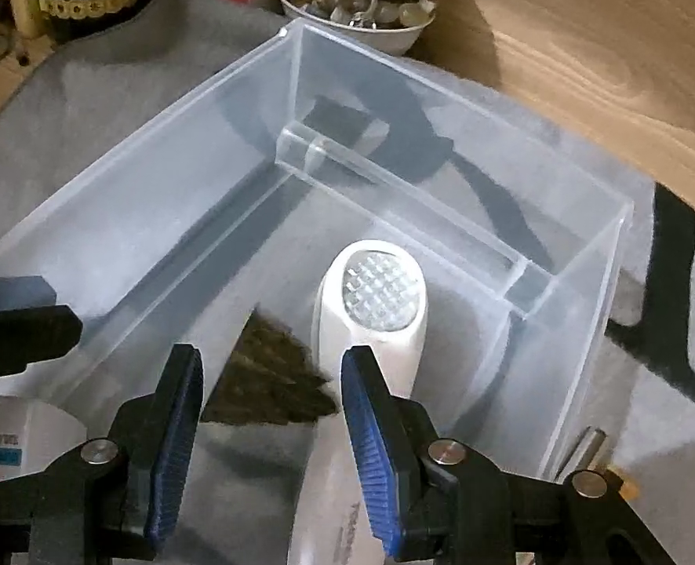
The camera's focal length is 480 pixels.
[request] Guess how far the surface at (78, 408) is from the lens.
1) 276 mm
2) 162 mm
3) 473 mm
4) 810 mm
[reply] 2)
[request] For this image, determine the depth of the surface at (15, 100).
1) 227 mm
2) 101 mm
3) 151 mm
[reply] 1)
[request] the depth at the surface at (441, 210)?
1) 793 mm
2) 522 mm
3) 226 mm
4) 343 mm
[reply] 3)
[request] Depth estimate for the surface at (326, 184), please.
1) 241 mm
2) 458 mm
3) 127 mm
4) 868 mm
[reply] 1)
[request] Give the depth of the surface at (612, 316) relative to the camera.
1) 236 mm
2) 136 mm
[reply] 1)
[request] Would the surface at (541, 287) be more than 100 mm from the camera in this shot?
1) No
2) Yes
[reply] 2)
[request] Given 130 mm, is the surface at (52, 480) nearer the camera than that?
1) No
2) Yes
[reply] 2)
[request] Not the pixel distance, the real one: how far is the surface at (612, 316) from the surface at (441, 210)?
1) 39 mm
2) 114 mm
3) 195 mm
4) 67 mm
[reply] 2)
